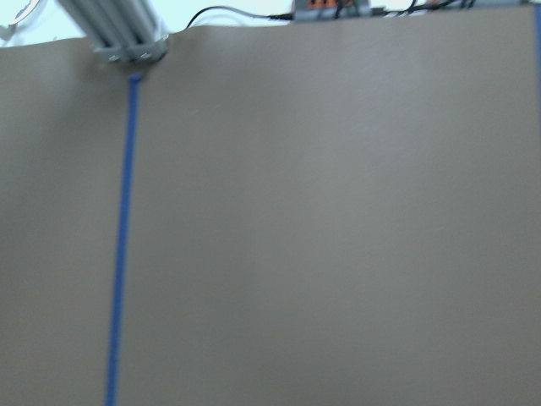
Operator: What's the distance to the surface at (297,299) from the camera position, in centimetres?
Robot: Roughly 33.6 cm.
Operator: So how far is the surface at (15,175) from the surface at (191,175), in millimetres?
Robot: approx 174 mm
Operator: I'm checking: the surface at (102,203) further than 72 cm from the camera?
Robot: no
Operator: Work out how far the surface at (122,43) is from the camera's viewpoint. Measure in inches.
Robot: Maybe 16.0 in.
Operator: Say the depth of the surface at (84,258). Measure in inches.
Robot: The camera is 14.1 in from the surface at (84,258).
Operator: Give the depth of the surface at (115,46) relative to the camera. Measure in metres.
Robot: It's roughly 0.412 m from the lens.
